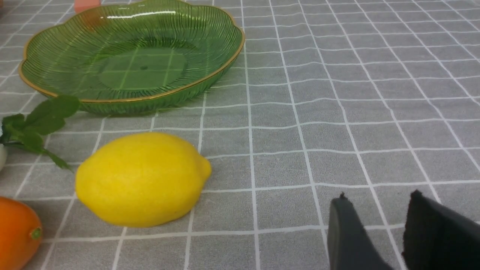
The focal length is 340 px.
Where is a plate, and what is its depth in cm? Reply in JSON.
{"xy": [131, 63], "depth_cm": 42.6}
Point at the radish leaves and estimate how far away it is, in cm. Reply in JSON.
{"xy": [37, 123], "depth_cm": 30.3}
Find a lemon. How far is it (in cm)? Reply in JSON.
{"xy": [142, 179], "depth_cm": 21.6}
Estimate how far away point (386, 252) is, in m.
0.230
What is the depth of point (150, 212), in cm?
22.2
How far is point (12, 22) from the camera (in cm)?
52.3
